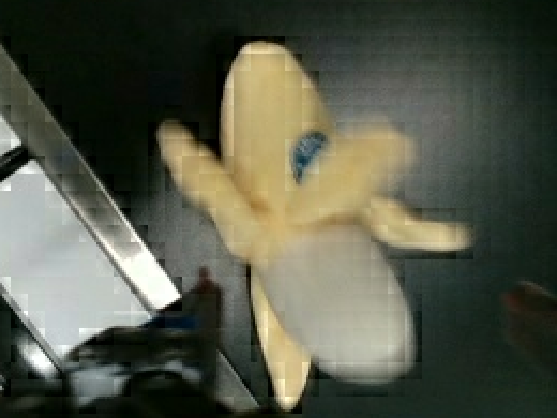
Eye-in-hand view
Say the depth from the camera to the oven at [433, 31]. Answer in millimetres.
~361 millimetres.
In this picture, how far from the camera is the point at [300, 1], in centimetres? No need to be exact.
~35 centimetres.
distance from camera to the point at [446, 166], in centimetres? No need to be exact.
~38 centimetres.
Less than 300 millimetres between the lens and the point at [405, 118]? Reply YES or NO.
NO.
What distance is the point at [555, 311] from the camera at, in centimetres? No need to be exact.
~15 centimetres.
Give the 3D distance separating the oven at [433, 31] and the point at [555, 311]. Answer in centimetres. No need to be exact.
~24 centimetres.
